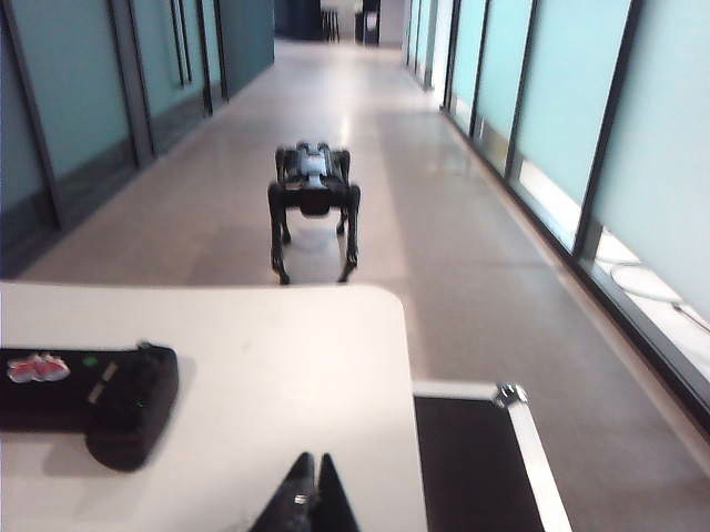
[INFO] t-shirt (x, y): No t-shirt visible.
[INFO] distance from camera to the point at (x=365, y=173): 3.28 m.
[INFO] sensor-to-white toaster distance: Not in frame.
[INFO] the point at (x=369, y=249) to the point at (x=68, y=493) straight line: 1.98 m.
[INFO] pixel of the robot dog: (x=313, y=192)
